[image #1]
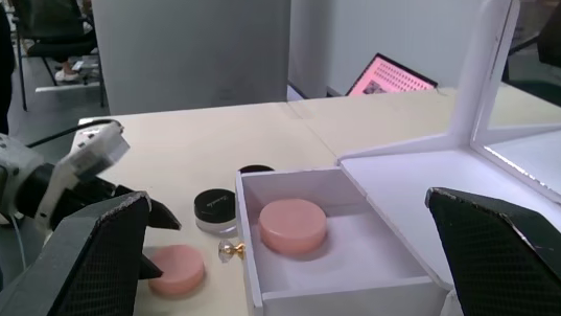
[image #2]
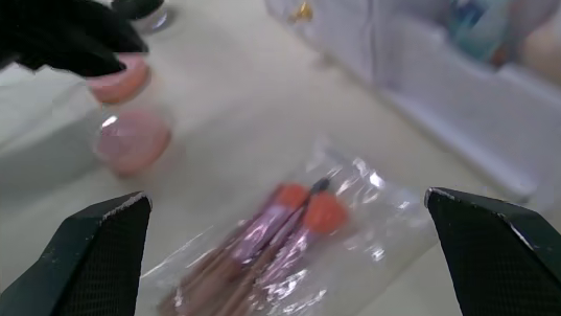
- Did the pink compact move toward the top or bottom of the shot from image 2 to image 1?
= bottom
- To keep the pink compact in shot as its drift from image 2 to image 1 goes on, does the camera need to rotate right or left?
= right
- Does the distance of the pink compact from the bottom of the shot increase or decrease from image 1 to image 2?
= increase
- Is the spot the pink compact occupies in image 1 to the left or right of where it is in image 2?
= right
